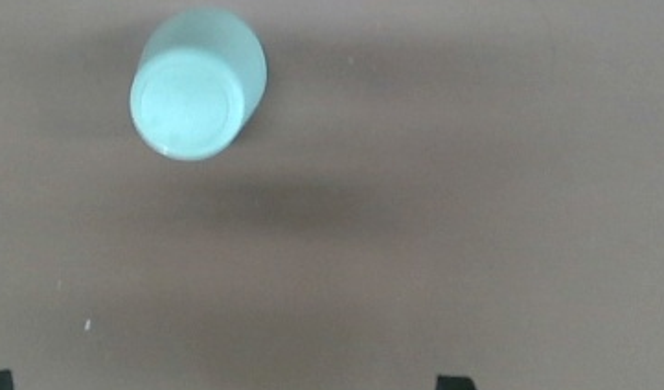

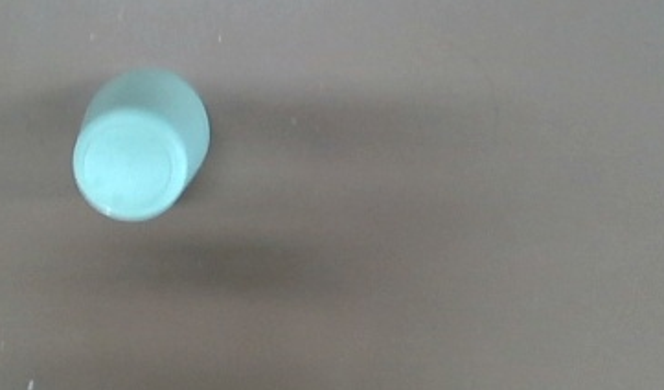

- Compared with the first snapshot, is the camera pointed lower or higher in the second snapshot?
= higher
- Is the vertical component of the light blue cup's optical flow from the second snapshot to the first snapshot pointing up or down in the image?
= up
